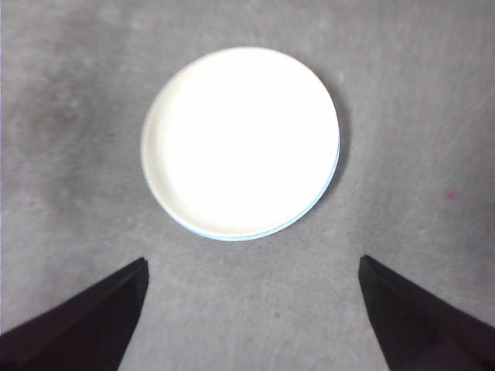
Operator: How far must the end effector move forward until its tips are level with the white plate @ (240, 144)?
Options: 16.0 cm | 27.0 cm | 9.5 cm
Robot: 27.0 cm
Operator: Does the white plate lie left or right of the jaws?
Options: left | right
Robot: left
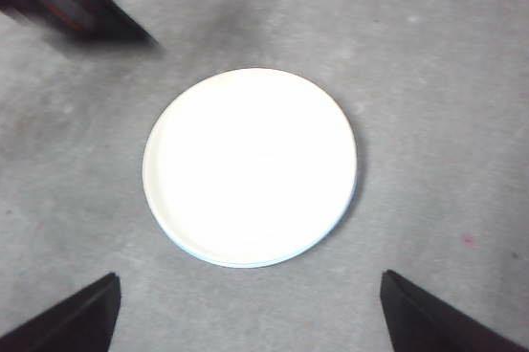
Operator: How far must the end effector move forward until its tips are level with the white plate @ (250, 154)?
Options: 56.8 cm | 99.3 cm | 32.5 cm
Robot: 32.5 cm
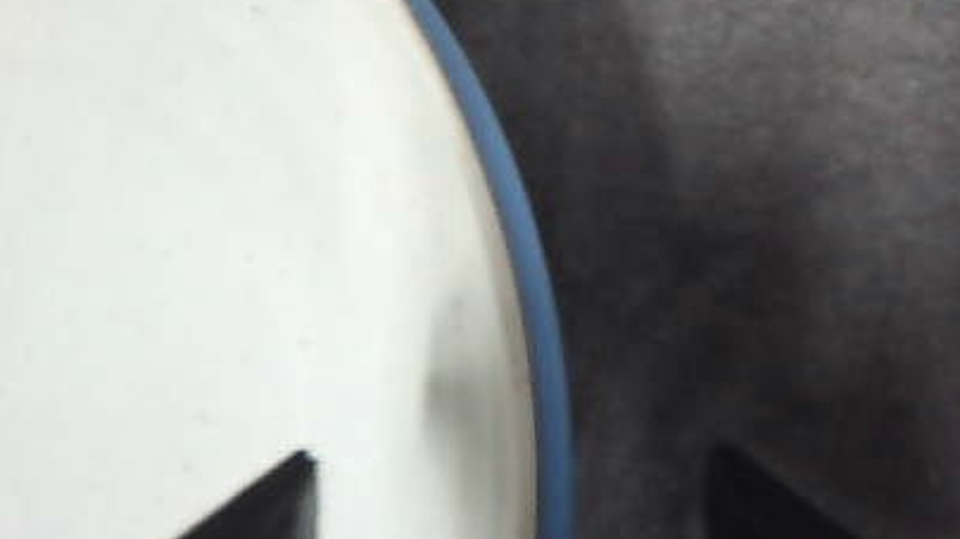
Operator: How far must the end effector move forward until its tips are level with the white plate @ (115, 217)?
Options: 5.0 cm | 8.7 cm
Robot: 5.0 cm
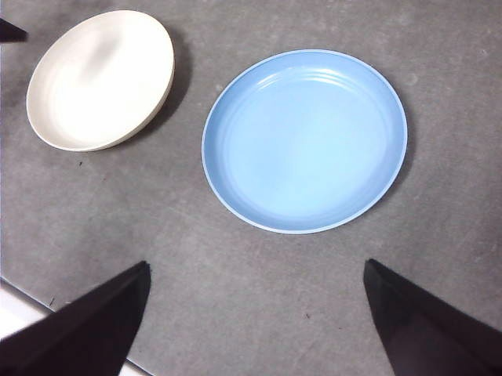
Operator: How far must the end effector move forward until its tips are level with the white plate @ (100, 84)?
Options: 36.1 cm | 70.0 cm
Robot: 36.1 cm
